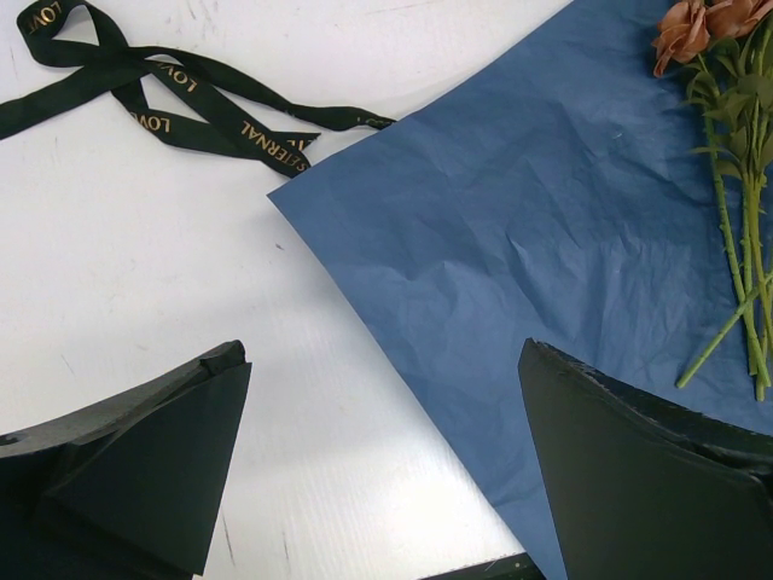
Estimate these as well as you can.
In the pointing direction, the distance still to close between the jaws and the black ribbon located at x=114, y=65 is twenty-nine centimetres.
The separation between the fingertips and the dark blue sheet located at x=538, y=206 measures twenty-six centimetres.
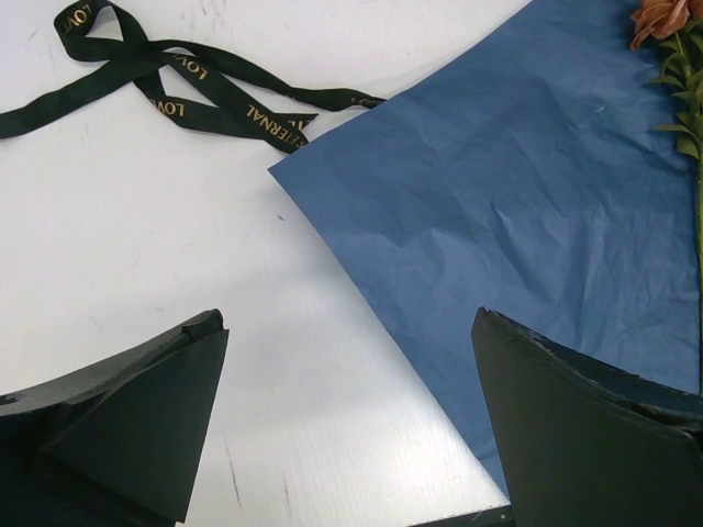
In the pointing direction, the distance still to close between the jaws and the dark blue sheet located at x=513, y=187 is nineteen centimetres.
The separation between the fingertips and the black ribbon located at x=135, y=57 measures thirty-six centimetres.
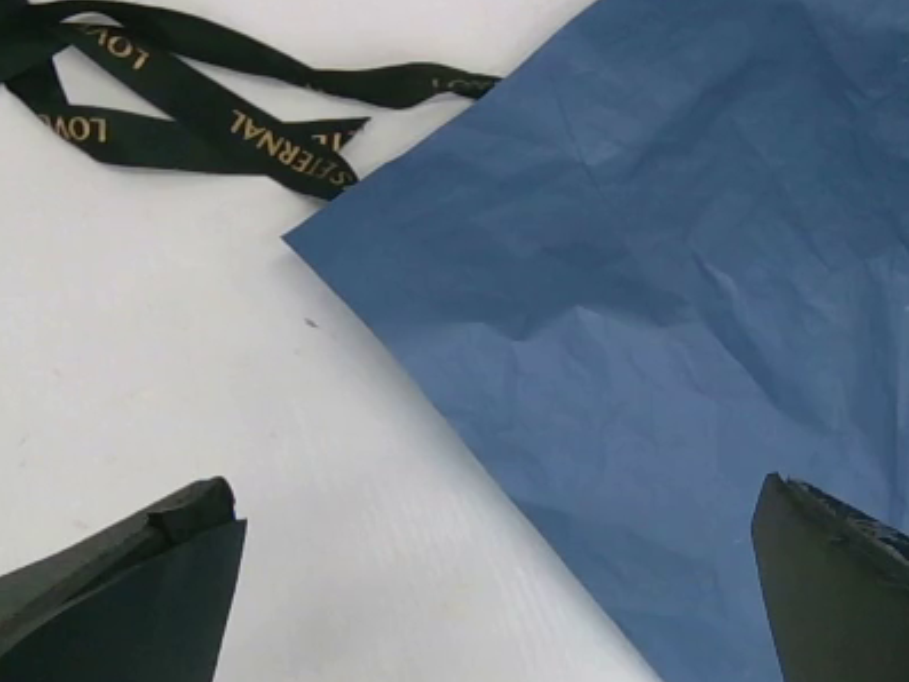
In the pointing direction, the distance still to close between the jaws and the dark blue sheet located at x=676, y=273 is twenty centimetres.
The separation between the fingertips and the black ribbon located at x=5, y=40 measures thirty-eight centimetres.
